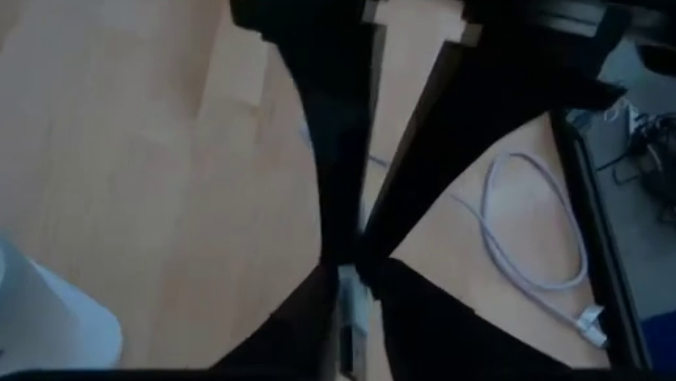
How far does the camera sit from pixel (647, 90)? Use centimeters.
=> Roughly 239.8 centimeters.
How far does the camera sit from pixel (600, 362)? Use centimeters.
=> Roughly 33.1 centimeters.
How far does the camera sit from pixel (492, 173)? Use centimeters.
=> Roughly 37.9 centimeters.
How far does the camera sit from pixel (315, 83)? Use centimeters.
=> Roughly 9.5 centimeters.
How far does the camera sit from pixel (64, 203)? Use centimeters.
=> Roughly 23.4 centimeters.
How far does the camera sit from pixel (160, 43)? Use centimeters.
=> Roughly 30.7 centimeters.
